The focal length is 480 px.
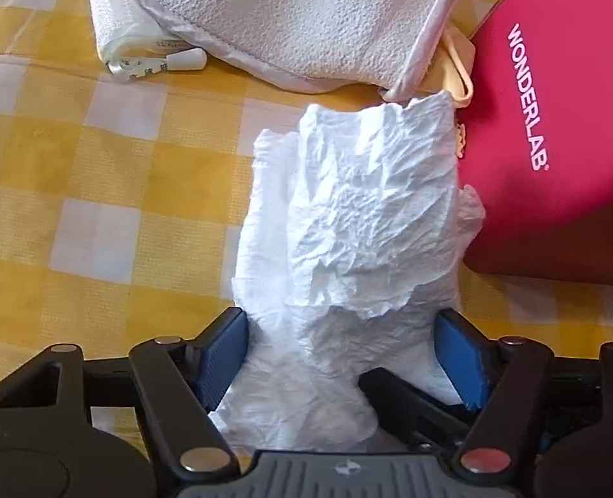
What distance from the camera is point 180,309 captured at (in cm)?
16.3

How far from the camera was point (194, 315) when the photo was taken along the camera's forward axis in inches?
6.48

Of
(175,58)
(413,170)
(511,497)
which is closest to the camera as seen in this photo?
(511,497)

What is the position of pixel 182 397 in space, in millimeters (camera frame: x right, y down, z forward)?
(-23, 27, 83)

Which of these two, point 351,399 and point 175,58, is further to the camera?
point 175,58

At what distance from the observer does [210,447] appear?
0.223 ft

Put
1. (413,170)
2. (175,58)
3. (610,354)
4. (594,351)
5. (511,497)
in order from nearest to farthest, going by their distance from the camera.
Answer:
1. (511,497)
2. (610,354)
3. (413,170)
4. (175,58)
5. (594,351)

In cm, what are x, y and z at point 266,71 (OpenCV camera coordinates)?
(-1.8, -7.4, 19.2)

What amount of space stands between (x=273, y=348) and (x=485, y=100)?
5.44 inches

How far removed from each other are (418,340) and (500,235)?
2.54 inches

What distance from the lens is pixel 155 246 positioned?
0.547 ft

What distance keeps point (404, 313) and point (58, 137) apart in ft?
0.467

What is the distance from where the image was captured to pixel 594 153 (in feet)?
0.418

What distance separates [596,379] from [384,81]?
0.484 feet

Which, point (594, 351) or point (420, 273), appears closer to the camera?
point (420, 273)

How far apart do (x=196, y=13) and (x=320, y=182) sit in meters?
0.109

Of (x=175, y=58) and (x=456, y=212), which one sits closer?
(x=456, y=212)

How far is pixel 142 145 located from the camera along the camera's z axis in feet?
0.574

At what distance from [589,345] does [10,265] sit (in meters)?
0.256

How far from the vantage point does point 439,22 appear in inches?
7.19

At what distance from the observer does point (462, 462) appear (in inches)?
2.42

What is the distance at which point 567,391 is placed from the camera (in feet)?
0.279

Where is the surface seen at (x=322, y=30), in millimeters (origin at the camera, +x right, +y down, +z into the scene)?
(5, -91, 187)
